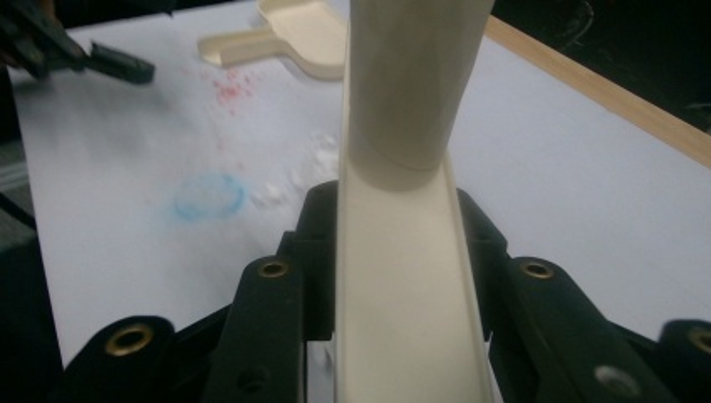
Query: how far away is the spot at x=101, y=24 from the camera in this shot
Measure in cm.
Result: About 41.2 centimetres
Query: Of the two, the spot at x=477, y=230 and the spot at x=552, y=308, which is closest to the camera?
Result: The spot at x=552, y=308
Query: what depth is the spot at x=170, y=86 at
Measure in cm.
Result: About 34.7 centimetres
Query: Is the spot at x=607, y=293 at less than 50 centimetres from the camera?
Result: Yes
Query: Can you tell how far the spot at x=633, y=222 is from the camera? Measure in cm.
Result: About 28.4 centimetres
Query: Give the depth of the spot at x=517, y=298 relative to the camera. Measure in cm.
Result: About 6.6 centimetres
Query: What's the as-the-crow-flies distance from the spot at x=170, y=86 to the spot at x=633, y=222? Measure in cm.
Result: About 42.0 centimetres
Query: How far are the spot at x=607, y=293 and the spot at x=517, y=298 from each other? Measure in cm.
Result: About 23.0 centimetres
